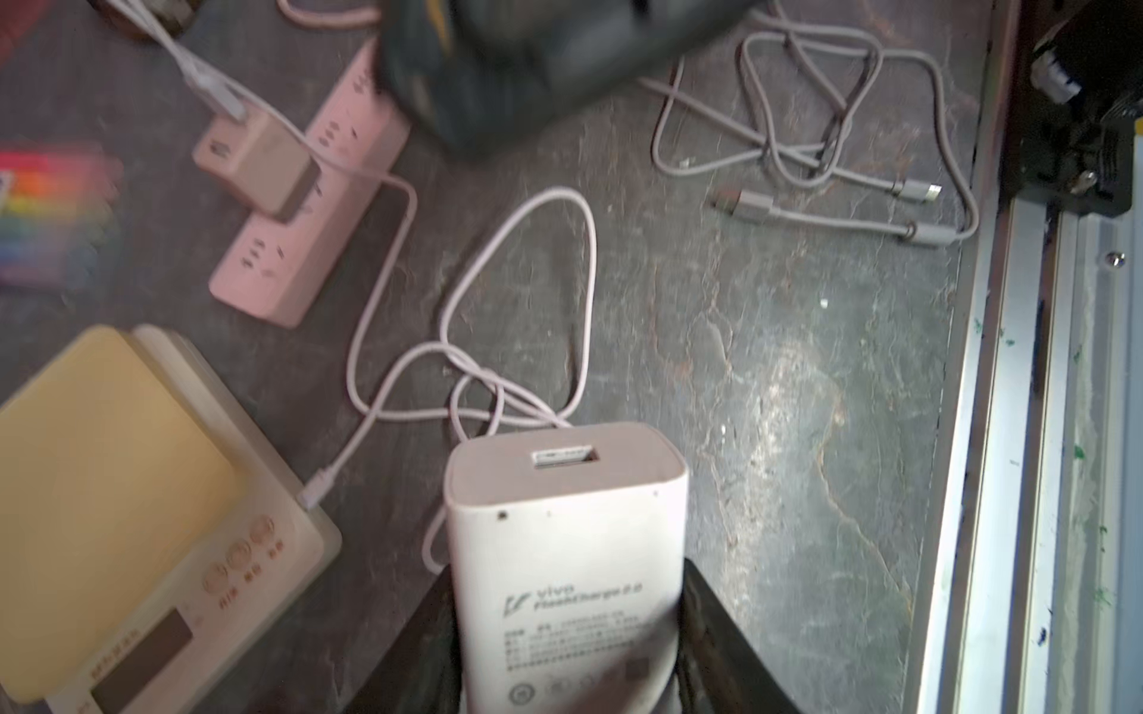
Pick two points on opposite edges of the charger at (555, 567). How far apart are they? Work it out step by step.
True size ≈ 4.3 cm
Endpoints: (450, 567), (683, 567)
Size in pixels = 683 − 450 = 233 px
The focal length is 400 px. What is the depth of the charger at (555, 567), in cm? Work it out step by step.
Depth = focal length × true size / size in pixels = 400 × 4.3 / 233 = 7.4 cm
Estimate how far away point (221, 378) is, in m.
0.247
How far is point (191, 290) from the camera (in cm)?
26.1
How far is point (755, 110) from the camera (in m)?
0.288
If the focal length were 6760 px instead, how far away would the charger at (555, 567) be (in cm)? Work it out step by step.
Depth = focal length × true size / size in pixels = 6760 × 4.3 / 233 = 124.8 cm
